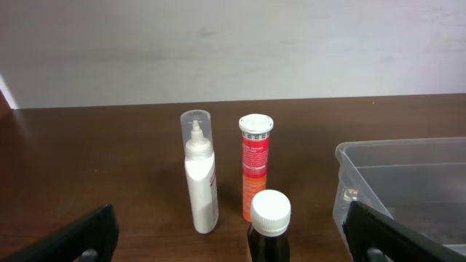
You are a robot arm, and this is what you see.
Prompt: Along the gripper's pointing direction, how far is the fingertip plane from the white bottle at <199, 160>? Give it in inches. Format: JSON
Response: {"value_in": 5.3}

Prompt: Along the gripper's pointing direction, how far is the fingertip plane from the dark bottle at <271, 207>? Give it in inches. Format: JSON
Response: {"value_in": 2.4}

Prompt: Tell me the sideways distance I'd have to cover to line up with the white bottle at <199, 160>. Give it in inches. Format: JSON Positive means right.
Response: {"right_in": -1.3}

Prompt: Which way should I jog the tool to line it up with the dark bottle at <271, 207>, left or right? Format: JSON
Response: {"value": "right"}

